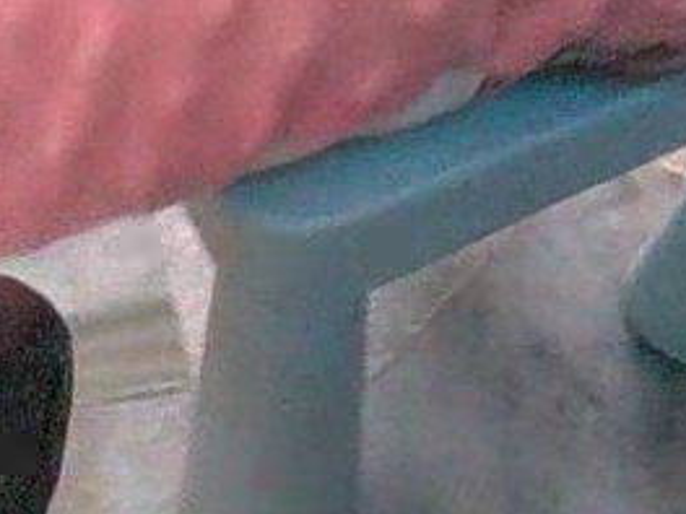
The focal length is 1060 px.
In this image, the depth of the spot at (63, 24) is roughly 197 millimeters.
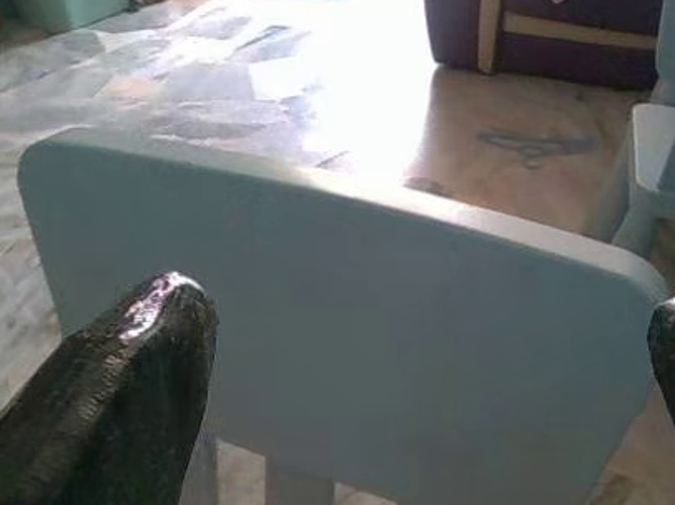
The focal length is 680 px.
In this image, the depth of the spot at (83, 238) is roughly 411 millimeters.
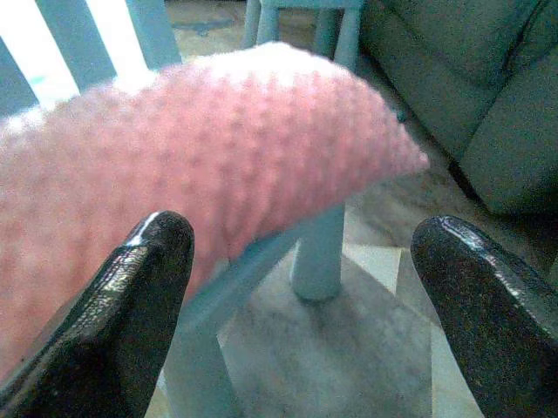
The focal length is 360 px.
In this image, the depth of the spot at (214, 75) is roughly 285 millimeters.
